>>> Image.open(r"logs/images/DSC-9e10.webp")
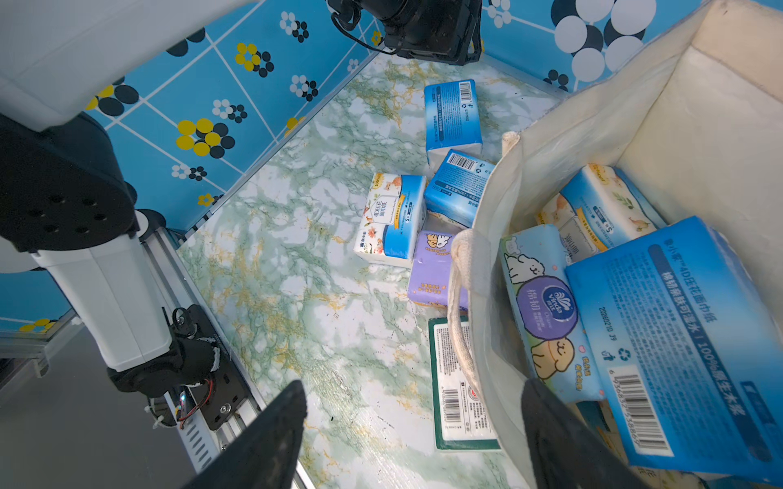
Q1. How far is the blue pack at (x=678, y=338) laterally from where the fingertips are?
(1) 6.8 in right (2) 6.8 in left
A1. 1

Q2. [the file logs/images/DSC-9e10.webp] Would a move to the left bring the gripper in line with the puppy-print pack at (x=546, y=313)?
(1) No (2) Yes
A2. 1

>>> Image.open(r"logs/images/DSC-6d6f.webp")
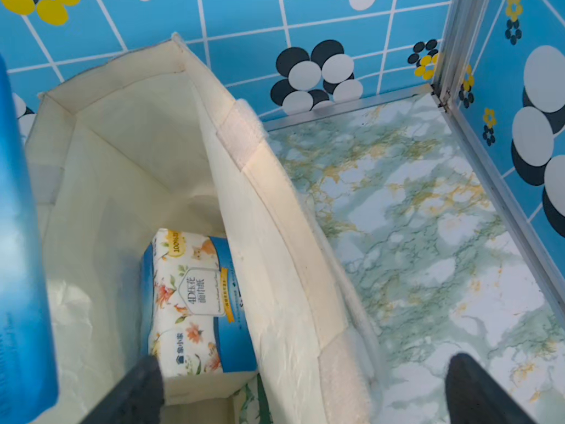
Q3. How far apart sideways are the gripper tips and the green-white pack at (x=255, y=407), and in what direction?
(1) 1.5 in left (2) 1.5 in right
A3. 1

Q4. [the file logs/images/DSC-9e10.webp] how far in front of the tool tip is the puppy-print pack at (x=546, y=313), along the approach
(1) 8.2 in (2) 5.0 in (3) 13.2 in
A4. 2

